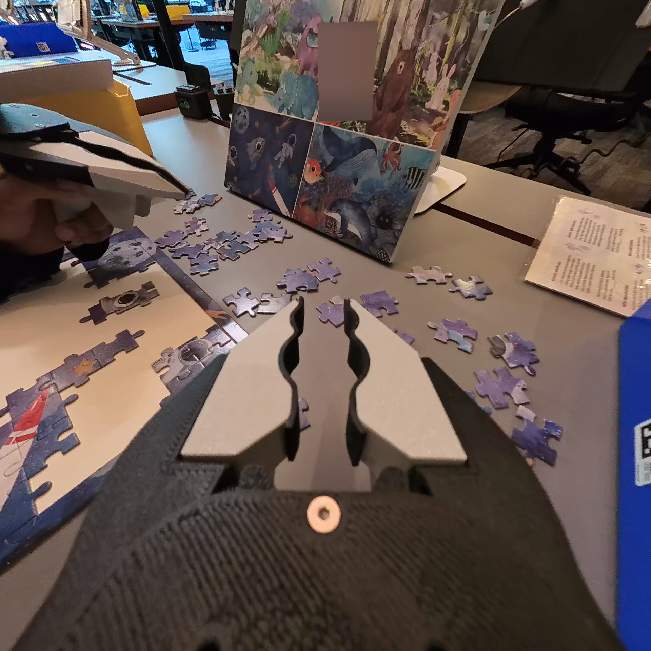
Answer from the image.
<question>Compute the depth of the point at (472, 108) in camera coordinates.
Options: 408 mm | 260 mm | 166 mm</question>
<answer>260 mm</answer>
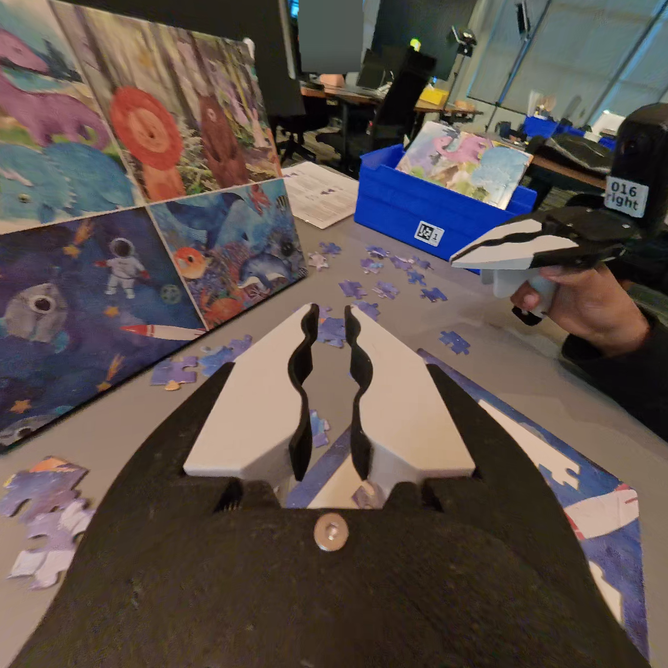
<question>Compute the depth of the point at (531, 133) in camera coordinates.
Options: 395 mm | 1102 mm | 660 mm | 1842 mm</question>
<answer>1842 mm</answer>
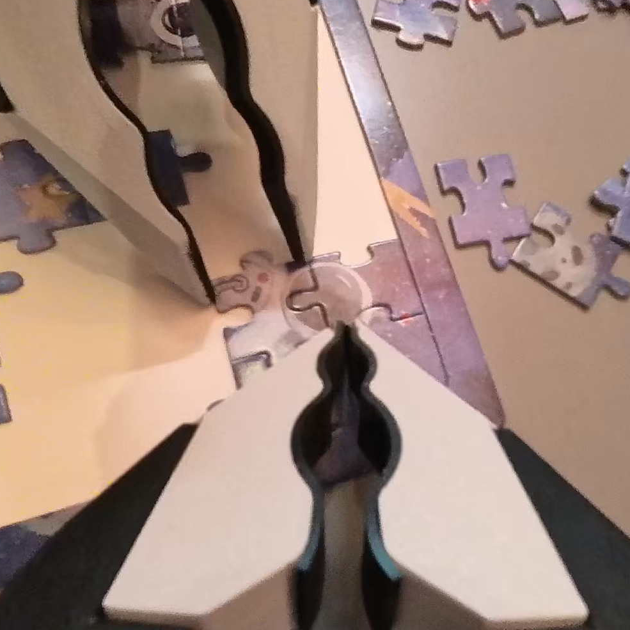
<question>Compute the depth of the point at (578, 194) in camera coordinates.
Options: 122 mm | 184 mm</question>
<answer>184 mm</answer>
